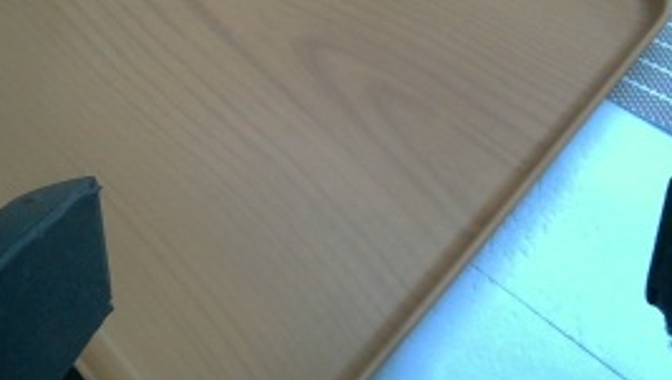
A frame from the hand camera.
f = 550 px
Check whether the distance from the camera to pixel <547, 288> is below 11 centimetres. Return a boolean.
false

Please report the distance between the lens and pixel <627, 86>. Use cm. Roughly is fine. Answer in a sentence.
From the viewpoint of this photo, pixel <627, 86> is 21 centimetres away.

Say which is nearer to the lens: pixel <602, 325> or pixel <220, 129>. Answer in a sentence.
Weighing pixel <602, 325> against pixel <220, 129> for camera distance, the nearer is pixel <602, 325>.

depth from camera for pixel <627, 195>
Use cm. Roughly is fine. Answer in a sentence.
From the lens, pixel <627, 195> is about 19 centimetres away.

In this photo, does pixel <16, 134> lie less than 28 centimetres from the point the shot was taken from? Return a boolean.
true

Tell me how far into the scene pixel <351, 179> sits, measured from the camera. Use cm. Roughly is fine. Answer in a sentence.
The distance from the camera to pixel <351, 179> is 20 centimetres.

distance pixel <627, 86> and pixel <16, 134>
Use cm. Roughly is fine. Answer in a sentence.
distance from pixel <627, 86> to pixel <16, 134> is roughly 25 centimetres

